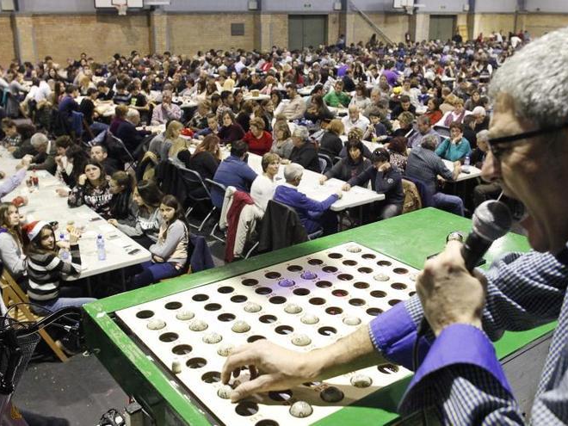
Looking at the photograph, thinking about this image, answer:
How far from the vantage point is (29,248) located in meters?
4.32

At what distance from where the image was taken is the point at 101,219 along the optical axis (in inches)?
218

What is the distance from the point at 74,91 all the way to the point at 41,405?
8.56 meters

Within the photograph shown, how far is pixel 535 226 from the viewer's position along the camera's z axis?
104cm

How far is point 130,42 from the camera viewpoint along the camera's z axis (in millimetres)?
21980

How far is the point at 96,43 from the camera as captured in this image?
844 inches

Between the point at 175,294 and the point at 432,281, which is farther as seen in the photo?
the point at 175,294

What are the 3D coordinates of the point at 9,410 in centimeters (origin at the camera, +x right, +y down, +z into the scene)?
(-121, 87, 270)

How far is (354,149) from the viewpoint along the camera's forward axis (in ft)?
21.2

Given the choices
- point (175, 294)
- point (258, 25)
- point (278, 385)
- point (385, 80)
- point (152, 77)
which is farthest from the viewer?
point (258, 25)

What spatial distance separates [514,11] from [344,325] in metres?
34.9

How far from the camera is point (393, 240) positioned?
2741mm

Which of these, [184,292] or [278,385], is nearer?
[278,385]

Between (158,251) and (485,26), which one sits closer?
(158,251)

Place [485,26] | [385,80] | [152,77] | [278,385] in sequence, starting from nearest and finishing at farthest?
[278,385] → [385,80] → [152,77] → [485,26]

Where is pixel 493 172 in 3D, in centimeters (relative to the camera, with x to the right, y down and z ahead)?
(37, -7, 106)

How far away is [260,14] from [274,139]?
17.5 meters

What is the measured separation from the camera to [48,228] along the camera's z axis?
4.31m

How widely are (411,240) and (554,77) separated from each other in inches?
73.8

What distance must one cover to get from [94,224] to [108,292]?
66 centimetres

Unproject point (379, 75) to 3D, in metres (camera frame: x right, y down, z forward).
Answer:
(2.50, -3.62, 15.94)

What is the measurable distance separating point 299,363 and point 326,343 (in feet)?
1.06

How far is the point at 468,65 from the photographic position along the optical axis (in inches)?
753
